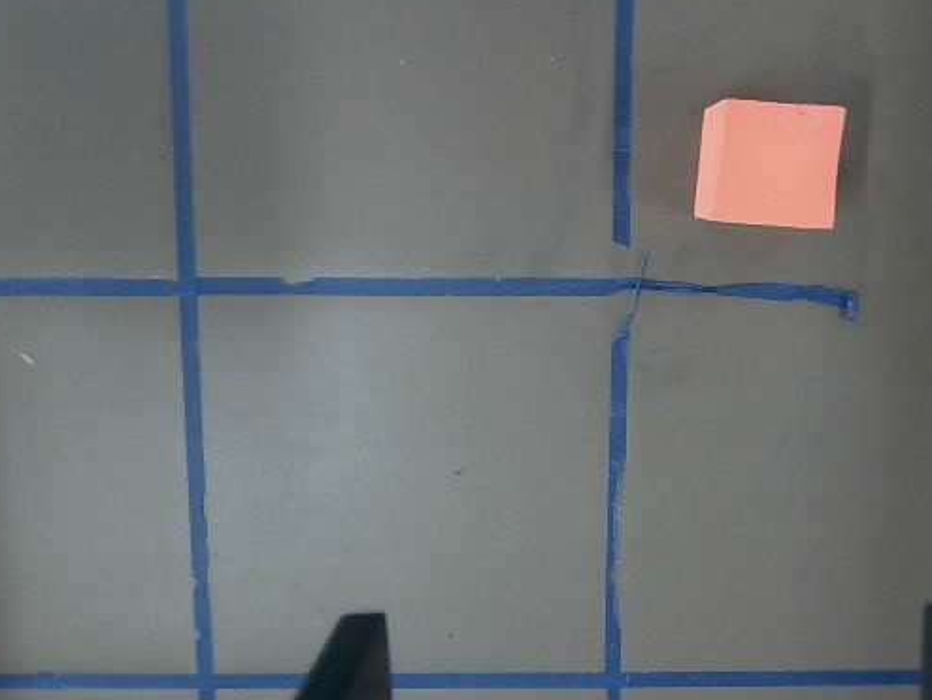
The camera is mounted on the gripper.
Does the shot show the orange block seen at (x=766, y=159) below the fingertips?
nope
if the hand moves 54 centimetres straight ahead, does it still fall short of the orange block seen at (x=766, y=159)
nope
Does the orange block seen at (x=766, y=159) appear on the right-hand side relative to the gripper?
yep
